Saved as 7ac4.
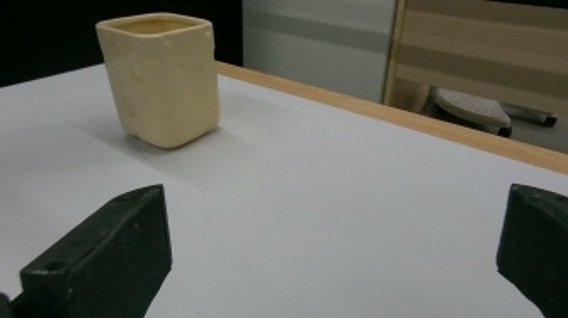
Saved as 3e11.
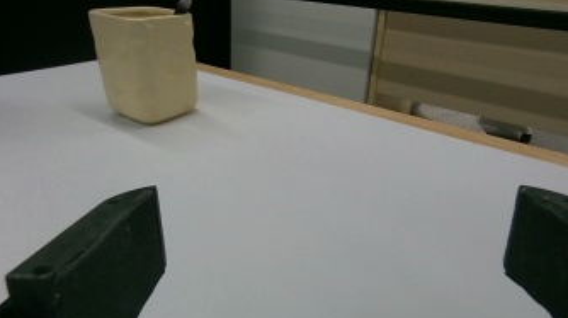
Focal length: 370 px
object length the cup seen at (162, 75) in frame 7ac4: 14 cm
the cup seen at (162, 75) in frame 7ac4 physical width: 10 cm
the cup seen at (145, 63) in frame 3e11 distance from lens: 36 cm
